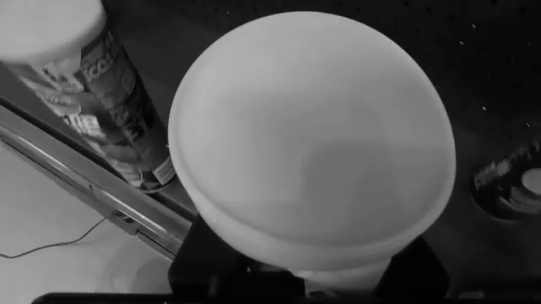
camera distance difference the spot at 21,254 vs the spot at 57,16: 99 centimetres
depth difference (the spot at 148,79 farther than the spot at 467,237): 11 centimetres
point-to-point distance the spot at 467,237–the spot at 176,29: 52 centimetres
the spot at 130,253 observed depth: 113 centimetres
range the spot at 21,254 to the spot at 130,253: 45 centimetres
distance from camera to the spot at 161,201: 32 centimetres
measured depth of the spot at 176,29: 48 centimetres
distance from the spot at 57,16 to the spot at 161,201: 21 centimetres
